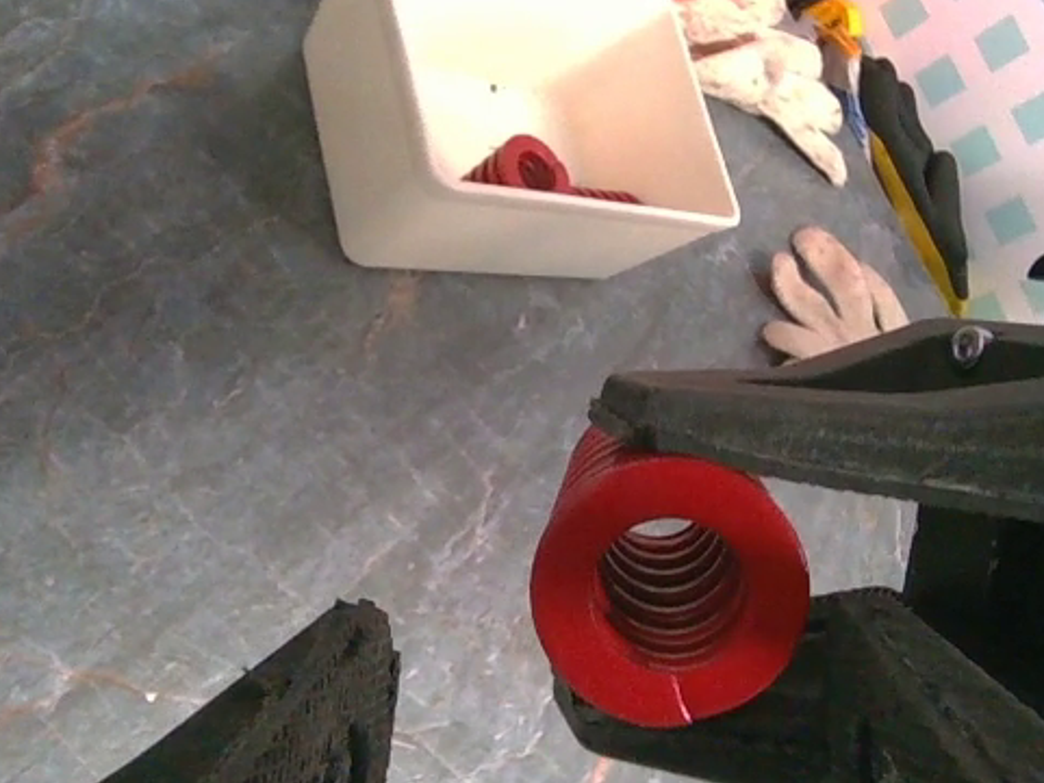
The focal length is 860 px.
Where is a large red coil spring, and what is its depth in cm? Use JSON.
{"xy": [669, 593], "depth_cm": 10.8}
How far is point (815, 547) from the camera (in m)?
0.436
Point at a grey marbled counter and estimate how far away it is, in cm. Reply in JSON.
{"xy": [124, 287], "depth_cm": 24.4}
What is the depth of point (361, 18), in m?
0.266
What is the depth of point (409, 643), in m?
0.272
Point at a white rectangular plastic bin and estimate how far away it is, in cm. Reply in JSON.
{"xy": [450, 181], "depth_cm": 24.8}
